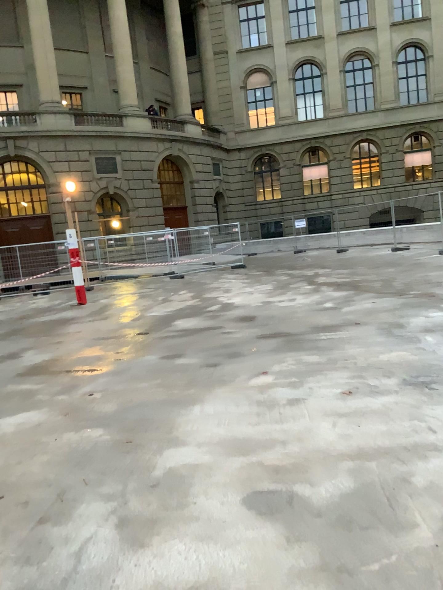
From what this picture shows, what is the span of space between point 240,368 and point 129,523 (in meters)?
2.55

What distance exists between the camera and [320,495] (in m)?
2.30

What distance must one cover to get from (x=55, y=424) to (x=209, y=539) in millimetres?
1954

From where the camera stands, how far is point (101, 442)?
3.19 m

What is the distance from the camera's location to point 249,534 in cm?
207

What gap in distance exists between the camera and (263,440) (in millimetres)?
2982

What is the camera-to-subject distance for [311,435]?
9.74ft

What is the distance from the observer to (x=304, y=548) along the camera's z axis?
1944 millimetres

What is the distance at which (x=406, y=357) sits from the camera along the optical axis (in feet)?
14.7

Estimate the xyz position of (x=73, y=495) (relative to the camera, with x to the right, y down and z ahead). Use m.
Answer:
(-0.76, 1.07, 2.55)

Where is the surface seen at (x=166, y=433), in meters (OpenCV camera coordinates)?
(-0.36, 0.96, 3.25)

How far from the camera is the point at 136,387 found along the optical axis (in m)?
4.41

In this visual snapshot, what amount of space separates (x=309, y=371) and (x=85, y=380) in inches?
85.4

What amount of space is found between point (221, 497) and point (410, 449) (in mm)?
1066

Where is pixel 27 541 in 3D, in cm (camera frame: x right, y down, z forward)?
(-86, 114, 220)

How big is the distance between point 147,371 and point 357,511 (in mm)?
3091

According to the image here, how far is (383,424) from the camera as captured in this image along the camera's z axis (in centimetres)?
302
